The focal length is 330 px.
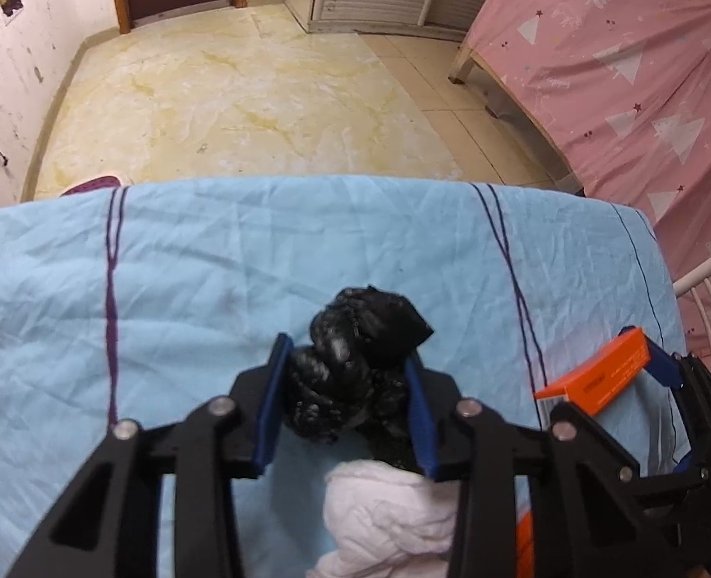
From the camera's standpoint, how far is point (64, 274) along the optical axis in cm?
11.0

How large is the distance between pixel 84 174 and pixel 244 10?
1551 millimetres

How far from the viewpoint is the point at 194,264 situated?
130 mm

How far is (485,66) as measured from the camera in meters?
1.259

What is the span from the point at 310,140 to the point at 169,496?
123.5 cm

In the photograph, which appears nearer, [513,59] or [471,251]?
[471,251]

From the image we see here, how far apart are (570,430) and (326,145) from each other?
48.60 inches

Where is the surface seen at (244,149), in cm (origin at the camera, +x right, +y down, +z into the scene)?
(-40.5, -50.9, 107.2)

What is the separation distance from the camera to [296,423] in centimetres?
10.2

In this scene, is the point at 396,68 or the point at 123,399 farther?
the point at 396,68

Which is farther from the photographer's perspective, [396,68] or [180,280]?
[396,68]

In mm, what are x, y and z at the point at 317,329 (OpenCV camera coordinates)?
(-12, 13, 105)

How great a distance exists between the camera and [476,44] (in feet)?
4.065

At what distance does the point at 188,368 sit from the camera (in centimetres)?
11.6

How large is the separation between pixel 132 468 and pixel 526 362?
0.168m

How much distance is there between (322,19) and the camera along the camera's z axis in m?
1.400

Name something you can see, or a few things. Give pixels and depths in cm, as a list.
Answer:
- crumpled black plastic bag (356, 359): 9.8 cm

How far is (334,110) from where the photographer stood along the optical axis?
1230 millimetres
